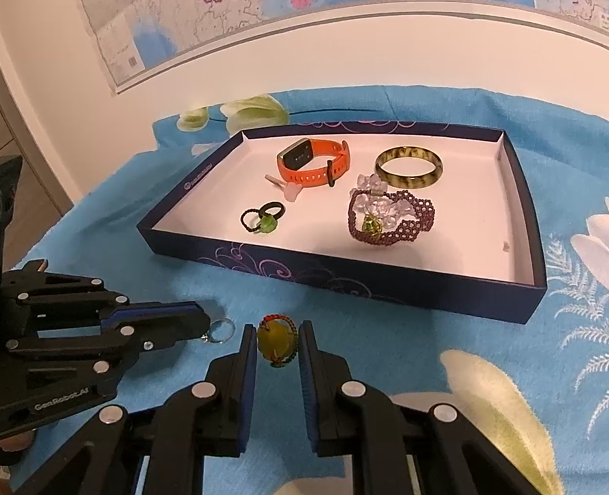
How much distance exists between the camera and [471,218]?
19.6 cm

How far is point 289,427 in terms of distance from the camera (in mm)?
125

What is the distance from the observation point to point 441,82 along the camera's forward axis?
29.4cm

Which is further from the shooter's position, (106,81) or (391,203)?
(106,81)

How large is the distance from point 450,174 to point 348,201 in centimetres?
9.7

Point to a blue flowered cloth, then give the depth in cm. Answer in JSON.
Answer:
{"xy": [520, 361], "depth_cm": 11.7}

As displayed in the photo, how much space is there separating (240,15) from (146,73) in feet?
0.864

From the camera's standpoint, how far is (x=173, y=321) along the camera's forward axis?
147 mm

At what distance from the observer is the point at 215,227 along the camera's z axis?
0.842 feet

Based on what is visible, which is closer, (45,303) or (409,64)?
(45,303)

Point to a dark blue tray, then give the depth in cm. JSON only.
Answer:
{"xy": [372, 293], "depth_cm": 16.6}

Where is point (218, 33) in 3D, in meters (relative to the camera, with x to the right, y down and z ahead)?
(-0.120, -0.327, 0.360)

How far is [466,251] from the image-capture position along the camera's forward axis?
0.581 feet

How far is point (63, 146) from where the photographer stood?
85.7 centimetres

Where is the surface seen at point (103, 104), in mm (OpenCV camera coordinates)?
(-503, -379, 584)

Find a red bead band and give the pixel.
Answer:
(276,345)

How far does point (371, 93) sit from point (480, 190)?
0.193 m

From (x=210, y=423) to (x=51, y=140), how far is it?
140.0 centimetres

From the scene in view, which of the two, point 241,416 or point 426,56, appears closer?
point 241,416

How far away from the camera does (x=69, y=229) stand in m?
0.354

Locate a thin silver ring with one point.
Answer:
(221, 329)
